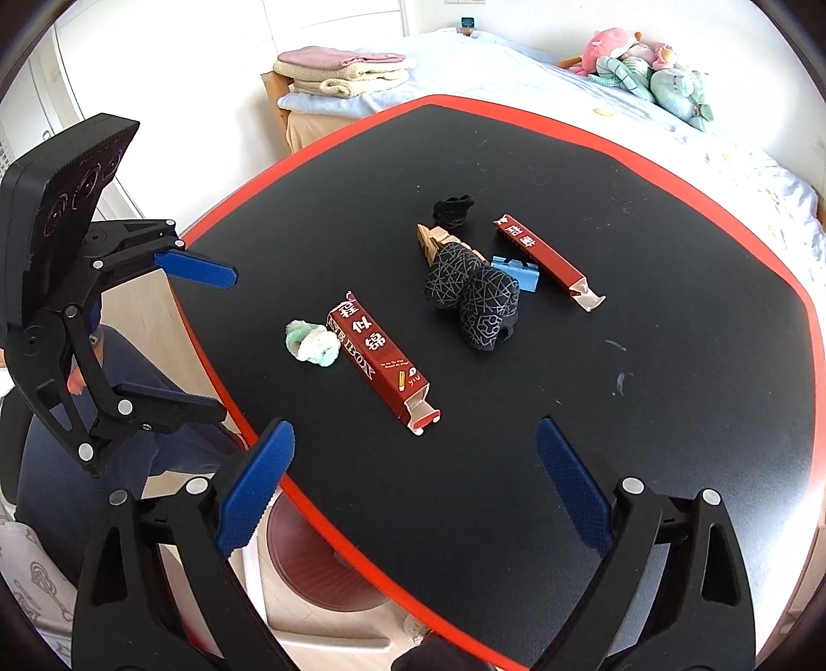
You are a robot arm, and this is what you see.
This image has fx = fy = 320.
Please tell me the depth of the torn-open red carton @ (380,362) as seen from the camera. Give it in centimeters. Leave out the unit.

16.4

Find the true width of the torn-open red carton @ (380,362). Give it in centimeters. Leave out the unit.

2.5

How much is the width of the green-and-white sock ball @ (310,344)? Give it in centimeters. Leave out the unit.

2.2

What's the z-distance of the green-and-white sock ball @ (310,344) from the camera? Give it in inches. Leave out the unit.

6.6

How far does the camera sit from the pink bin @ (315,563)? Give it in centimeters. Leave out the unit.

40.7

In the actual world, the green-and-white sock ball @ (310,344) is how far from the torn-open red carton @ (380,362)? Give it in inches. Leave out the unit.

1.6

